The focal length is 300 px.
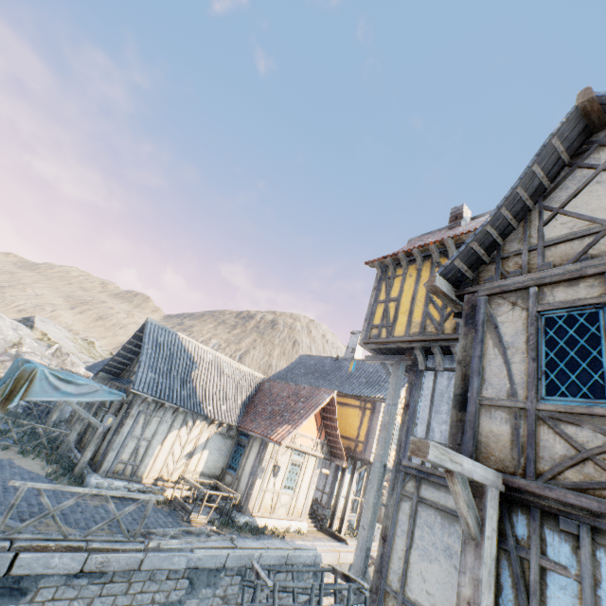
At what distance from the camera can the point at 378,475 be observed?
786 centimetres

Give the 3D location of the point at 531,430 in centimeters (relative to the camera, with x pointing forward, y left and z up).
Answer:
(383, -289, -161)

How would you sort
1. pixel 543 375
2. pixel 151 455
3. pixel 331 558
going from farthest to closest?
pixel 331 558, pixel 151 455, pixel 543 375

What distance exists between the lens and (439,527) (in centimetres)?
614

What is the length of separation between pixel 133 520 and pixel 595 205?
13.4 metres

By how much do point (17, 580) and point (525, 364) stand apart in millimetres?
10208

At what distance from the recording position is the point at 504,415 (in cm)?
419

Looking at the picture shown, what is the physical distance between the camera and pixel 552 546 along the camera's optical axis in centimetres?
337

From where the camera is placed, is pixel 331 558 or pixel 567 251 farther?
pixel 331 558

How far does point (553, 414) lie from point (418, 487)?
4138 millimetres

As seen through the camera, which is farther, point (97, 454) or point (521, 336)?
point (97, 454)

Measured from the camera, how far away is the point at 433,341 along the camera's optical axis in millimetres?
7766

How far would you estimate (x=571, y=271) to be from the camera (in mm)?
4340

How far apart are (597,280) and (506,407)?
6.86ft

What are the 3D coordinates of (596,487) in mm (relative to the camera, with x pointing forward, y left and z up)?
(3174, -3070, -1929)

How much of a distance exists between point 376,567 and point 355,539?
1184 cm

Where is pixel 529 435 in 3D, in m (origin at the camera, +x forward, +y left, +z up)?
(3.82, -2.86, -1.67)

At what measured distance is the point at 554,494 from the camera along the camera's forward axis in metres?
3.37

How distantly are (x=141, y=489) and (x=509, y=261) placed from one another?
45.4 feet

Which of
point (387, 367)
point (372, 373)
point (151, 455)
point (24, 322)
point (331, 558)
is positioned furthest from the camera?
point (24, 322)

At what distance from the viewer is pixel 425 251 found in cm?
926

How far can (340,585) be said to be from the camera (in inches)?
204

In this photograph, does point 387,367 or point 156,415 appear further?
point 156,415
